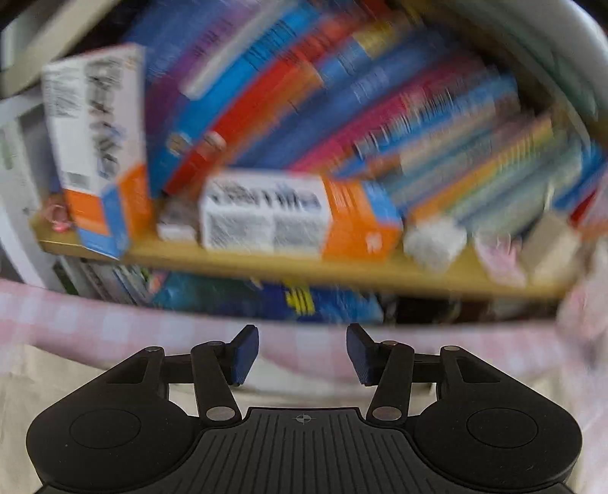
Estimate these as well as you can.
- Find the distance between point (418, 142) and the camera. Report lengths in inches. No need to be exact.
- 8 inches.
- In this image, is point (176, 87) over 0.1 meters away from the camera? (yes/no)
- Yes.
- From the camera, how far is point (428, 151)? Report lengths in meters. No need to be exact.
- 0.22 meters.
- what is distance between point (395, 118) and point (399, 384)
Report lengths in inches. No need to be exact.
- 8 inches.
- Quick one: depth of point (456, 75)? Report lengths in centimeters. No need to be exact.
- 17 centimeters.
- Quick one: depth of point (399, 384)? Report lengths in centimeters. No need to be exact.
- 7 centimeters.
